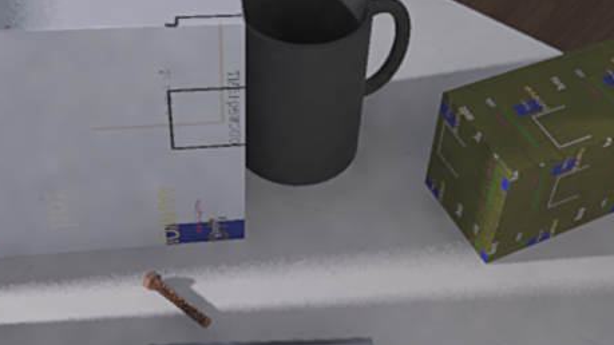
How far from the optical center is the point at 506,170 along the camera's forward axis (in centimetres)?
51.4

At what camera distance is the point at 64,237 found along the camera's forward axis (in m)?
0.549

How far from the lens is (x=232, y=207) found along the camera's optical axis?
54.9 cm

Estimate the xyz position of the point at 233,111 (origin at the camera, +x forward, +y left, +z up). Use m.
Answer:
(0.497, 0.036, 0.029)

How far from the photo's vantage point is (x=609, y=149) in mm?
539

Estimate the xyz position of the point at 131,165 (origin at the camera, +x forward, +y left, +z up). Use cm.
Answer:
(51.5, 8.8, 0.3)

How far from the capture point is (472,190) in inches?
21.80

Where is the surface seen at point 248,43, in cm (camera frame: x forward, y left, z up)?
(53.7, 3.0, 6.8)

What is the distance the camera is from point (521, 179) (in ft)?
1.699

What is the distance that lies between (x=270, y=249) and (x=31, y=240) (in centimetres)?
12.8

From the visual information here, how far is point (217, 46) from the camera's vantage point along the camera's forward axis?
1.527 feet

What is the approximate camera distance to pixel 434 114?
649 mm

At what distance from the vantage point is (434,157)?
58.4 cm
